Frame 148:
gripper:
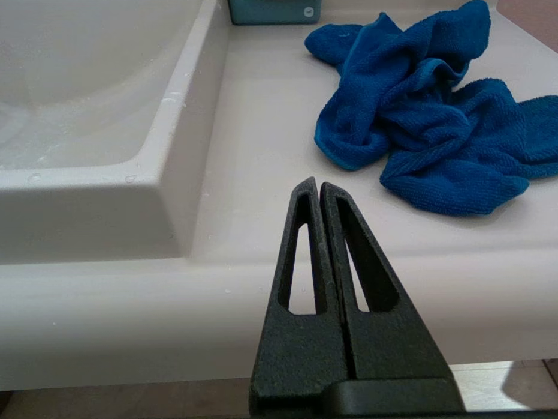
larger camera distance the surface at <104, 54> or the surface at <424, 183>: the surface at <104, 54>
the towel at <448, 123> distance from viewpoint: 24.7 centimeters
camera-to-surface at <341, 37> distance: 40.6 centimeters
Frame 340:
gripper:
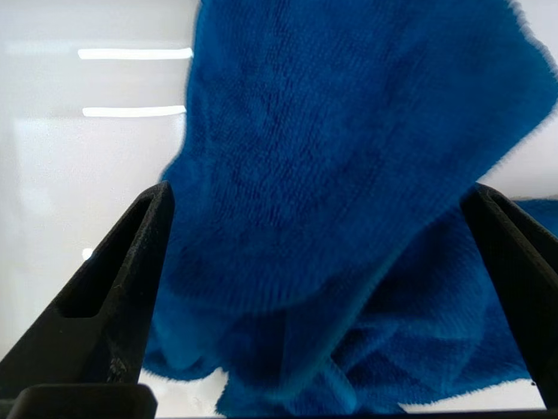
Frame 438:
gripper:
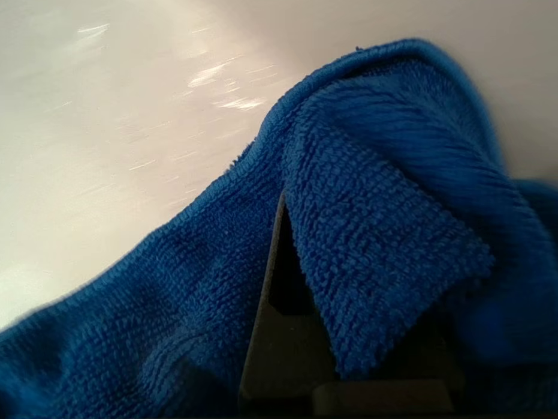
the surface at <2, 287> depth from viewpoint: 16.3 centimeters
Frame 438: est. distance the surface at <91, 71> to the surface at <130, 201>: 5.7 centimeters
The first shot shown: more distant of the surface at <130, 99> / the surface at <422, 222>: the surface at <130, 99>
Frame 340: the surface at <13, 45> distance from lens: 18.3 centimeters
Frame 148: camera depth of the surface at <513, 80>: 37.8 centimeters
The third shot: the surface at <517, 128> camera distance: 11.9 centimeters
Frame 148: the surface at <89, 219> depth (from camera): 19.9 centimeters
